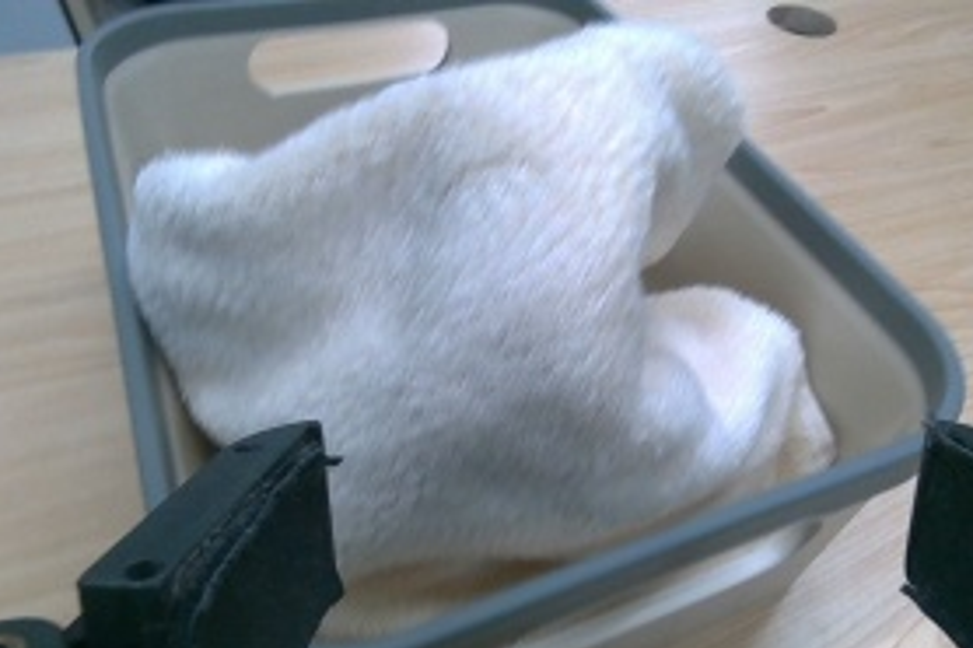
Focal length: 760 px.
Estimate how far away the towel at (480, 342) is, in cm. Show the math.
Actual size ≈ 9.6 cm
Edge pixels: (403, 85), (546, 557)
Size in the image = √((546 − 403)² + (557 − 85)²) = 493 px
Distance = focal length × actual size ÷ size in the image = 760 × 9.6 ÷ 493 = 14.8 cm
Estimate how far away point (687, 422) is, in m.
0.153
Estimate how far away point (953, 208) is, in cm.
39.8
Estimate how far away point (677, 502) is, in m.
0.158
